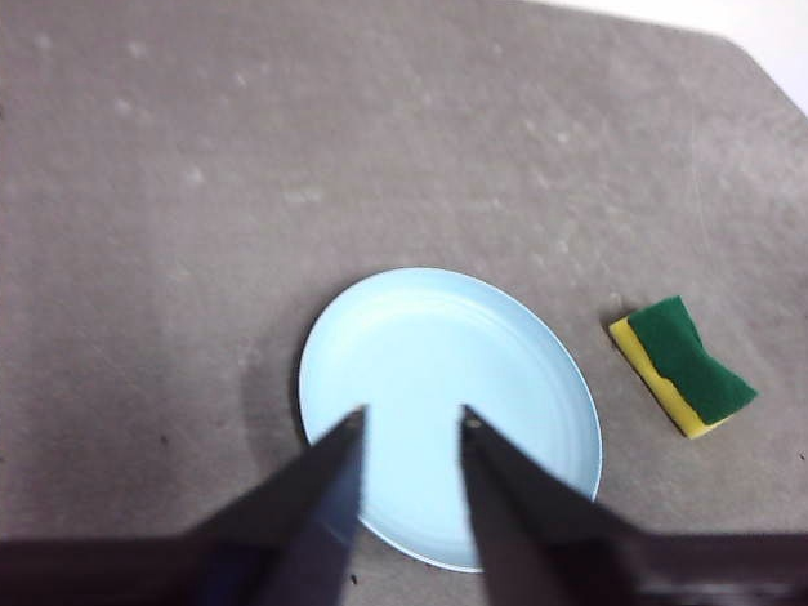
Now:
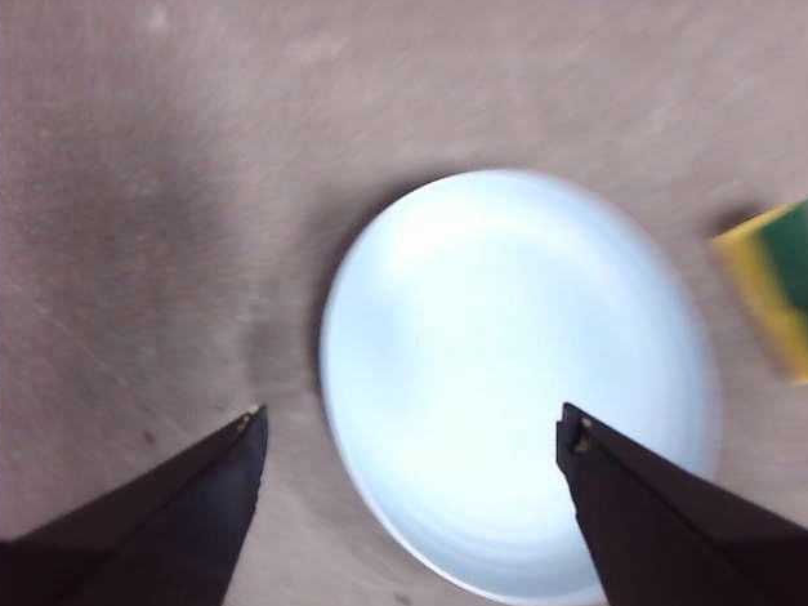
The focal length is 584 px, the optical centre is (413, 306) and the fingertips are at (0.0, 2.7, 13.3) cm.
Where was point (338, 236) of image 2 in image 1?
[314, 310]
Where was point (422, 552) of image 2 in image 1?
[379, 534]
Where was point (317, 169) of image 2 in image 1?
[302, 269]
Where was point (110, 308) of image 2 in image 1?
[145, 351]
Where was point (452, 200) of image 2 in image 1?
[400, 285]
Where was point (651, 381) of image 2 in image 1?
[554, 418]
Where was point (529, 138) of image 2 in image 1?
[461, 255]
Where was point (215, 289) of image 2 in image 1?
[223, 343]
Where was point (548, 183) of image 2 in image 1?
[475, 279]
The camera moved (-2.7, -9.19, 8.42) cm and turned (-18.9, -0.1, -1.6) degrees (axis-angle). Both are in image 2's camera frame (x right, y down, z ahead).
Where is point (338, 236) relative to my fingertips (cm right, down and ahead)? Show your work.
Match in image 1: (314, 310)
Lens distortion: small
Corrected for the turn = (314, 310) rotated by (18.9, 0.1, 1.6) degrees = (312, 108)
Shift in y = 108 - 236 = -128 px
Pixels from centre = 108 - 306 = -198 px
Depth = (focal length * move down - pixels from centre * move ahead) / shift = (584 * (-9.19) - (-198) * 8.42) / (-128) = (-5366.96 - (-1667.16)) / (-128) = -3699.8 / (-128) = 28.9 cm
Right of the camera = (x - centre x) * depth / focal length = (338 - 413) * 28.9 / 584 = -3.7 cm
Down from the camera = (y - centre y) * depth / focal length = (236 - 306) * 28.9 / 584 = -3.5 cm
From the fingertips = (right, down, depth) - fingertips = (-3.7, -3.5, 28.9) - (0.0, 2.7, 13.3) = (-3.7, -6.2, 15.6) cm
Between the fingers? no
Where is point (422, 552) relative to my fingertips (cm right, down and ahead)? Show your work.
Match in image 1: (379, 534)
Lens distortion: small
Corrected for the turn = (379, 534) rotated by (18.9, 0.1, 1.6) degrees = (379, 330)
Shift in y = 330 - 552 = -222 px
Pixels from centre = 330 - 306 = 24 px
Depth = (focal length * move down - pixels from centre * move ahead) / shift = (584 * (-9.19) - 24 * 8.42) / (-222) = (-5366.96 - 202.08) / (-222) = -5569.04 / (-222) = 25.1 cm
Right of the camera = (x - centre x) * depth / focal length = (422 - 413) * 25.1 / 584 = 0.4 cm
Down from the camera = (y - centre y) * depth / focal length = (552 - 306) * 25.1 / 584 = 10.6 cm
From the fingertips = (right, down, depth) - fingertips = (0.4, 10.6, 25.1) - (0.0, 2.7, 13.3) = (0.4, 7.9, 11.8) cm
Between the fingers? no
